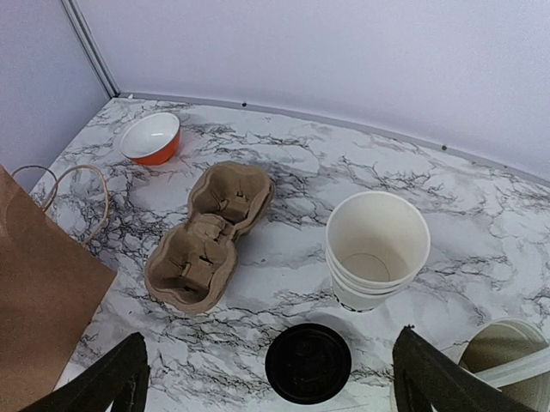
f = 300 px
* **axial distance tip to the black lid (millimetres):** 126
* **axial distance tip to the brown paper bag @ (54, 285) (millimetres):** 160
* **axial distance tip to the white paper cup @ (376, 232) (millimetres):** 183
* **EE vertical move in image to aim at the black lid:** down
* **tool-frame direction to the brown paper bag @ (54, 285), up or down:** down
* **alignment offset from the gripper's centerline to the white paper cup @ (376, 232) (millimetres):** right by 111 and down by 64
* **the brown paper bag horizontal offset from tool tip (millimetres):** left by 267
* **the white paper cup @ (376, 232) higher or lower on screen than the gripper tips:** higher
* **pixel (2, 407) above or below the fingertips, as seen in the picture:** below
